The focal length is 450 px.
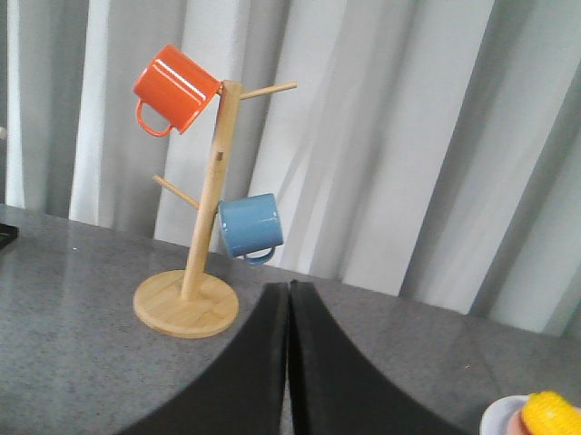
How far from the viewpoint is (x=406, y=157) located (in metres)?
0.646

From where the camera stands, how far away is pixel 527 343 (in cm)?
70.4

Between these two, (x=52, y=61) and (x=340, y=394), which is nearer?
(x=340, y=394)

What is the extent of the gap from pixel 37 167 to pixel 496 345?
2.468 ft

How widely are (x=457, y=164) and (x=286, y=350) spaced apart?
642mm

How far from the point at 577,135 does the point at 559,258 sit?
18.9 cm

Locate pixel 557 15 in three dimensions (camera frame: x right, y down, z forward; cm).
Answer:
(34.4, -24.3, 57.2)

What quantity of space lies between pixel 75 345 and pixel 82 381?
0.168 feet

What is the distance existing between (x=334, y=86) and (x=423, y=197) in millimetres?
211

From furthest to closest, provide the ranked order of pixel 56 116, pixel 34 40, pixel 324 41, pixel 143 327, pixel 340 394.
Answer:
pixel 56 116
pixel 34 40
pixel 324 41
pixel 143 327
pixel 340 394

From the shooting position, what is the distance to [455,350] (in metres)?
0.636

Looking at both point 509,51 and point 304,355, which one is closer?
point 304,355

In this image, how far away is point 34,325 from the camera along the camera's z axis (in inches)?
19.21

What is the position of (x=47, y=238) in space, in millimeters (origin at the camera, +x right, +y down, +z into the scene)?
(-344, 46, 647)

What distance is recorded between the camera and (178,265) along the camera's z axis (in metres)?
0.665

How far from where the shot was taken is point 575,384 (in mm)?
634

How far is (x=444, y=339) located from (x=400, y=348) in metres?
0.089

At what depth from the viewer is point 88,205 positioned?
27.78 inches

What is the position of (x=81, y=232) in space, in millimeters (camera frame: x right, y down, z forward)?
(-314, 39, 685)

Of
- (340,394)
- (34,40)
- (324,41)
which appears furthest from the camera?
(34,40)

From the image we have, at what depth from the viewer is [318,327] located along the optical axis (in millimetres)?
88

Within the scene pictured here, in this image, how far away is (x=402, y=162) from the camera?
650 millimetres
